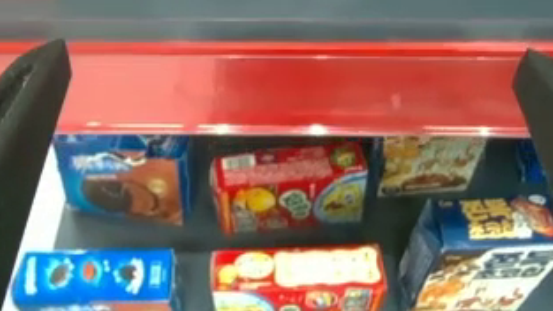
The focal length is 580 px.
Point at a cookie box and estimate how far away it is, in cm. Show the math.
Location: (283, 288)
Edges: (212, 292), (385, 285)
Size in pixels = sqrt((385 - 212)^2 + (292 - 285)^2) = 173 px
Real size ≈ 12.6 cm
Distance from the camera = focal length * real size / size in pixels = 580 * 12.6 / 173 = 42.2 cm
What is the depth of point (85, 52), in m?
0.203
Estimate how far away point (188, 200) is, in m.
0.510
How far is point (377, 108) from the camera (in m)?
0.208
